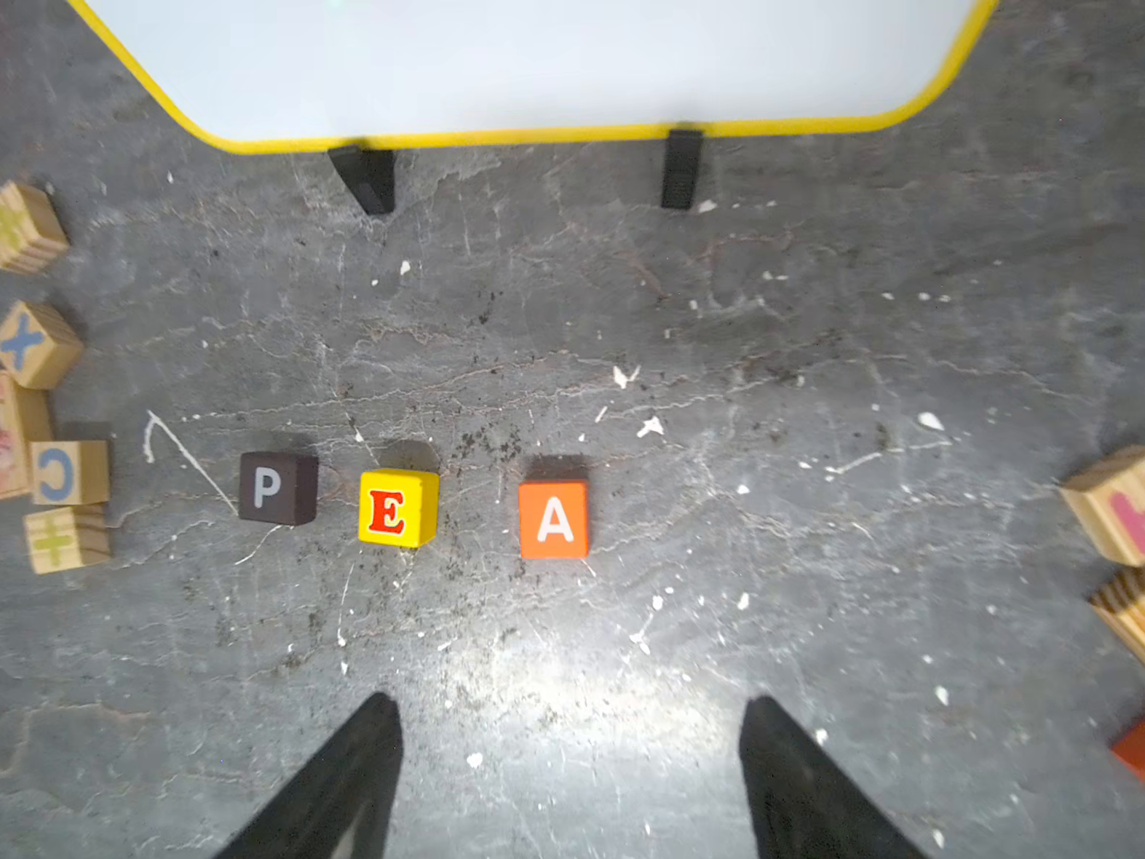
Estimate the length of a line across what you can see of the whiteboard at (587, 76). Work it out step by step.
Physical size ≈ 29.8 cm
Opposite edges: (137, 76), (953, 76)
Size in the image = 953 − 137 = 816 px
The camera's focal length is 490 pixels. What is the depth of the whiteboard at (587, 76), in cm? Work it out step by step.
Distance = focal length × physical size / size in the image = 490 × 29.8 / 816 = 17.9 cm
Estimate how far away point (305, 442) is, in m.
0.24
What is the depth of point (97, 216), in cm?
25.1
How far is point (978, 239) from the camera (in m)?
0.19
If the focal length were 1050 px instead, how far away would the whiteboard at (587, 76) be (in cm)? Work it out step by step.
Distance = focal length × physical size / size in the image = 1050 × 29.8 / 816 = 38.3 cm
